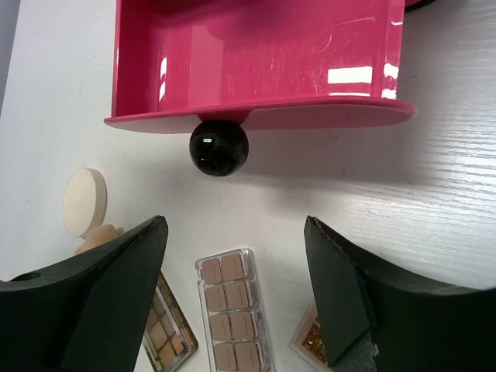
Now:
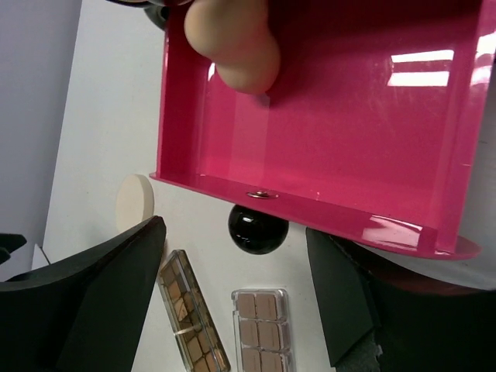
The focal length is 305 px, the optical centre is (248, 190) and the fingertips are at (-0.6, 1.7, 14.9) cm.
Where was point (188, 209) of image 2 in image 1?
[145, 193]
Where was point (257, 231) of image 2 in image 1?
[217, 152]
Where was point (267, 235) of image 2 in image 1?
[227, 155]
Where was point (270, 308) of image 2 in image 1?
[236, 268]
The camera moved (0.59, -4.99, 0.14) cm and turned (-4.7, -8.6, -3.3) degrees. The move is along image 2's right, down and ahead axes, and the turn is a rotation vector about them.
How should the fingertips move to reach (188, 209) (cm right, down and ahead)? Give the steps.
In image 1: (145, 193)
Lens distortion: small
Corrected for the turn = (145, 193) rotated by (4.7, 8.6, 3.3) degrees = (194, 164)
Disparity in y = 164 - 209 = -45 px
Pixels from centre = 164 - 190 = -26 px
Depth = (focal length * move down - pixels from centre * move ahead) / disparity = (305 * (-4.99) - (-26) * 0.14) / (-45) = (-1521.95 - (-3.64)) / (-45) = -1518.31 / (-45) = 33.7 cm
Right of the camera = (x - centre x) * depth / focal length = (188 - 248) * 33.7 / 305 = -6.6 cm
Down from the camera = (y - centre y) * depth / focal length = (209 - 190) * 33.7 / 305 = 2.1 cm
Offset = (right, down, depth) - fingertips = (-6.6, 2.1, 33.7) - (-0.6, 1.7, 14.9) = (-6.0, 0.4, 18.8) cm
Between the fingers? no
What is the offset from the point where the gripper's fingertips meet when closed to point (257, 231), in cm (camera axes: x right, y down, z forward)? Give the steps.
In image 1: (217, 152)
Lens distortion: small
Corrected for the turn = (217, 152) rotated by (4.7, 8.6, 3.3) degrees = (266, 126)
Disparity in y = 126 - 231 = -105 px
Pixels from centre = 126 - 190 = -64 px
Depth = (focal length * move down - pixels from centre * move ahead) / disparity = (305 * (-4.99) - (-64) * 0.14) / (-105) = (-1521.95 - (-8.96)) / (-105) = -1512.99 / (-105) = 14.4 cm
Right of the camera = (x - centre x) * depth / focal length = (257 - 248) * 14.4 / 305 = 0.4 cm
Down from the camera = (y - centre y) * depth / focal length = (231 - 190) * 14.4 / 305 = 1.9 cm
Offset = (right, down, depth) - fingertips = (0.4, 1.9, 14.4) - (-0.6, 1.7, 14.9) = (1.0, 0.2, -0.5) cm
Between the fingers? yes
